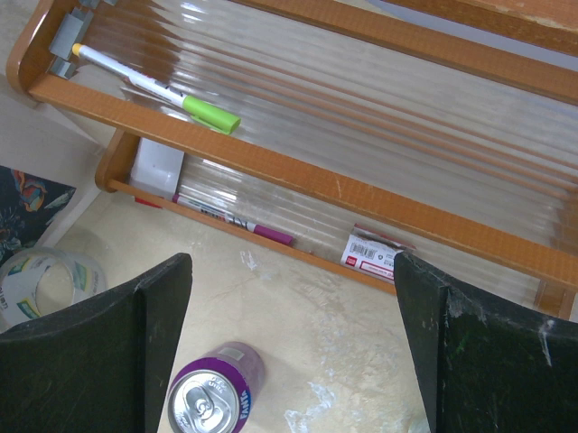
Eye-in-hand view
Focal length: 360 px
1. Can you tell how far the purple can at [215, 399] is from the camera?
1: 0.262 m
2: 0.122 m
1: 0.262 m
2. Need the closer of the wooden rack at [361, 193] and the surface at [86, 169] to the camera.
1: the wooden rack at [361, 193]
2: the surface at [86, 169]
1: the wooden rack at [361, 193]
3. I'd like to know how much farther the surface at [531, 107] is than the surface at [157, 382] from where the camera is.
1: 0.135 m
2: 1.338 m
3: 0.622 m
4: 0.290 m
4: 0.290 m
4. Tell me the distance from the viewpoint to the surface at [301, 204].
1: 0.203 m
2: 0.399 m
2: 0.399 m
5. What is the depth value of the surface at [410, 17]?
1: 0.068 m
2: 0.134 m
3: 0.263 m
3: 0.263 m
